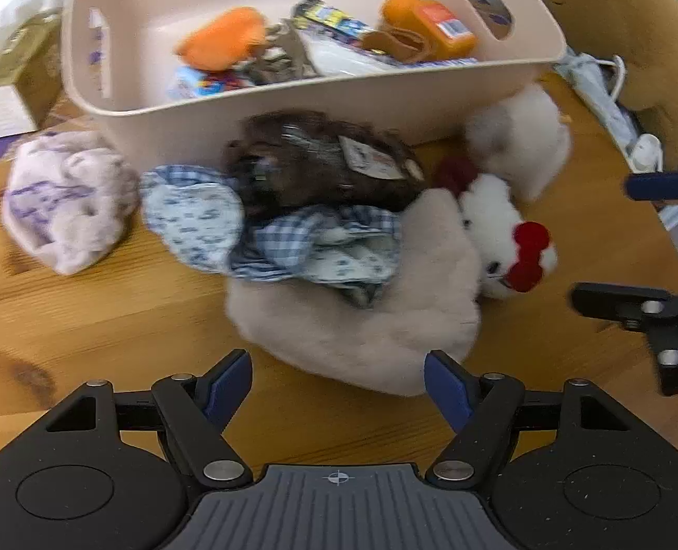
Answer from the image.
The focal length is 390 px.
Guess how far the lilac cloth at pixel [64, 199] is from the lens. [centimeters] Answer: ~18.5 cm
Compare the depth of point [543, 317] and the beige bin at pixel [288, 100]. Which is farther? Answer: Point [543, 317]
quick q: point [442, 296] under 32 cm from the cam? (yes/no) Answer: Yes
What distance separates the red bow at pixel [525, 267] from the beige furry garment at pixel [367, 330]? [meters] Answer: ~0.091 m
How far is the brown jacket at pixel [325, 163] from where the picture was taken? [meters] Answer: ~0.159 m
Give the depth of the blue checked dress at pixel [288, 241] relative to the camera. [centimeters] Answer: ~15.4 cm
